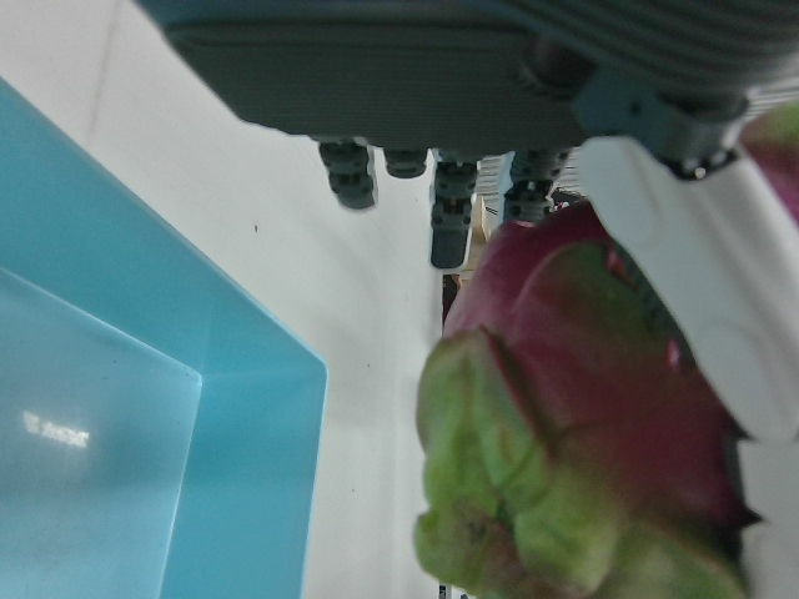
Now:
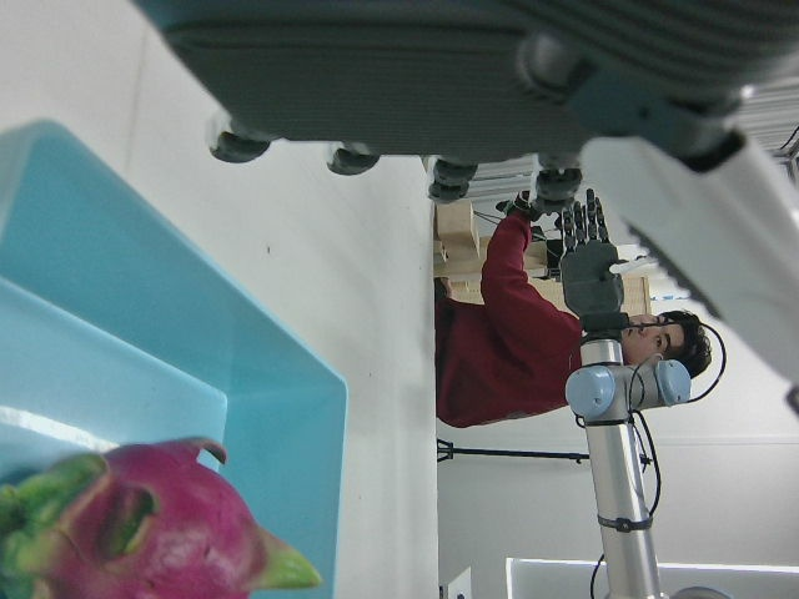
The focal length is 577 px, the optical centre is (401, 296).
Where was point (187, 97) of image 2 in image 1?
[166, 63]
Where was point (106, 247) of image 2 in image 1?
[39, 197]
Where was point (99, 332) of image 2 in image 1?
[53, 298]
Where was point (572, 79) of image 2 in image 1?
on the gripper
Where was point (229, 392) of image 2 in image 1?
[203, 371]
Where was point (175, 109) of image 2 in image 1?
[151, 73]
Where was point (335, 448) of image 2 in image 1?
[310, 432]
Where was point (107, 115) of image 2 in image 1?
[71, 72]
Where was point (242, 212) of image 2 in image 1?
[227, 187]
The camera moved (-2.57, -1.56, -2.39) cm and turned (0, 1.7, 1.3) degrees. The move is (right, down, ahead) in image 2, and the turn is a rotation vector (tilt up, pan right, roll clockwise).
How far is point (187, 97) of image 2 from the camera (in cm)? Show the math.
In image 1: (166, 63)
Lens distortion: small
With the camera's turn undone = (166, 63) rotated by (0, -1.7, -1.3) degrees = (140, 66)
Shift in x = 140 - 187 = -47 px
Pixels from centre = 140 - 401 = -261 px
Depth = (focal length * move right - pixels from centre * move ahead) / shift = (577 * (-2.57) - (-261) * (-2.39)) / (-47) = (-1482.89 - 623.79) / (-47) = -2106.68 / (-47) = 44.8 cm
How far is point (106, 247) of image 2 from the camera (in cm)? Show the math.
In image 1: (39, 197)
Lens distortion: small
With the camera's turn undone = (39, 197) rotated by (0, -1.7, -1.3) degrees = (12, 204)
Shift in x = 12 - 106 = -94 px
Pixels from centre = 12 - 401 = -389 px
Depth = (focal length * move right - pixels from centre * move ahead) / shift = (577 * (-2.57) - (-389) * (-2.39)) / (-94) = (-1482.89 - 929.71) / (-94) = -2412.6 / (-94) = 25.7 cm
